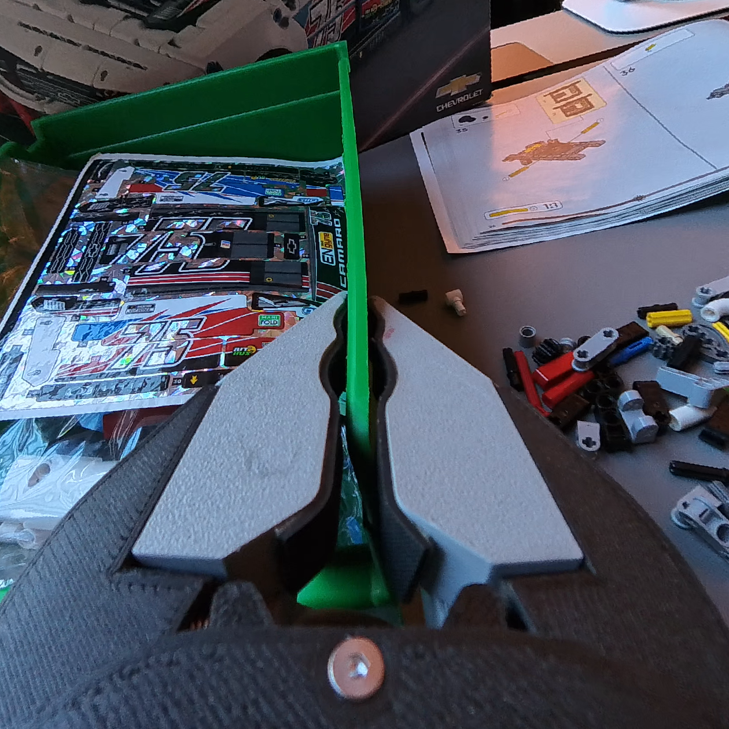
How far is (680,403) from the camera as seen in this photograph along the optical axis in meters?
0.19

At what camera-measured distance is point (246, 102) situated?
0.950 feet

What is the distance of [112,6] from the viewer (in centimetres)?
27.9

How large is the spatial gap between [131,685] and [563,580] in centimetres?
5.3

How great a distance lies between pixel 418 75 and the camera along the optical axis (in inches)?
14.93

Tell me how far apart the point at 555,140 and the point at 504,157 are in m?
0.04

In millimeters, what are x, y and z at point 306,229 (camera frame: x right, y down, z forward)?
(-31, -75, 250)

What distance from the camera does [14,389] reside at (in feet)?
0.58

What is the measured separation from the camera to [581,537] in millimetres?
69

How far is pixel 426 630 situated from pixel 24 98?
38.2cm

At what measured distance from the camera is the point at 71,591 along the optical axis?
62 mm

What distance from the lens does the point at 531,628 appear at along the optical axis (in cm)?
5.9

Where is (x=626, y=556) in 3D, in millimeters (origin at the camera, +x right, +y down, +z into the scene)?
(37, 26, 66)

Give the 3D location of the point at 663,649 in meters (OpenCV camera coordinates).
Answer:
(0.035, 0.033, 0.057)

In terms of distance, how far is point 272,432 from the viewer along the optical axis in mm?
85
